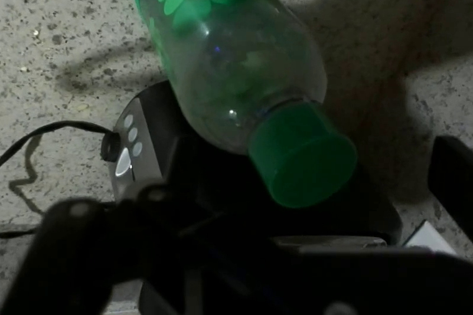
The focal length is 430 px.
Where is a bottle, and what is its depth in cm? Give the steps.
Position in the image: (234, 42)
Opposite edges: (177, 97), (311, 37)
Size in the image = √((311 - 177)² + (97 - 37)²) = 147 px
Real size ≈ 7.7 cm
Distance = focal length × real size / size in the image = 430 × 7.7 / 147 = 22.5 cm
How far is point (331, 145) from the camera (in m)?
0.178
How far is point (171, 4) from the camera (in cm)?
25.8
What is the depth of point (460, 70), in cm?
47.0
